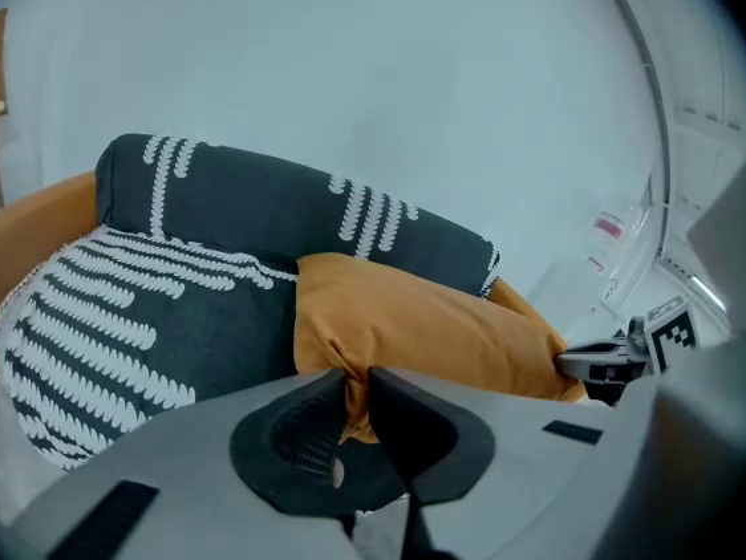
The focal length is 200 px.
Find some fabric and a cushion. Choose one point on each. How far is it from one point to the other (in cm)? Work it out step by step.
Fabric: pixel (279, 210), depth ≈ 54.6 cm
Cushion: pixel (202, 321), depth ≈ 32.1 cm
Offset across the image ≈ 28.0 cm
Depth offset = 54.6 - 32.1 = 22.5 cm
Straight-line distance = sqrt(offset across the image^2 + depth offset^2) = sqrt(28.0^2 + 22.5^2) = 35.9 cm
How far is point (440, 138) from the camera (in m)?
0.56
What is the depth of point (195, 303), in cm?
34.6
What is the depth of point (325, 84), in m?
0.44
